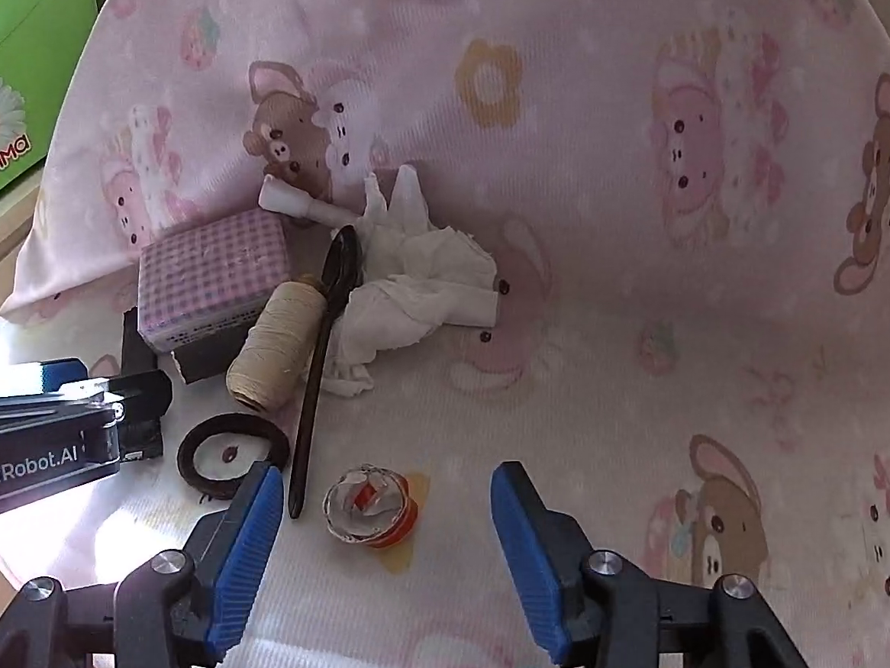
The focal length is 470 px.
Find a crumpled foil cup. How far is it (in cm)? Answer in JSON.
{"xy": [369, 508], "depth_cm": 13.7}
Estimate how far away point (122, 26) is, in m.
0.169
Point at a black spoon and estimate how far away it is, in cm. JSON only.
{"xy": [324, 340], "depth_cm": 17.2}
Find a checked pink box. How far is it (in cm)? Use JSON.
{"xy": [213, 275], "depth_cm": 19.5}
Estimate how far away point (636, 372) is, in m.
0.171
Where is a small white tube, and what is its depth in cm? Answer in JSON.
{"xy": [301, 202], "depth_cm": 20.7}
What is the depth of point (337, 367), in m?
0.179
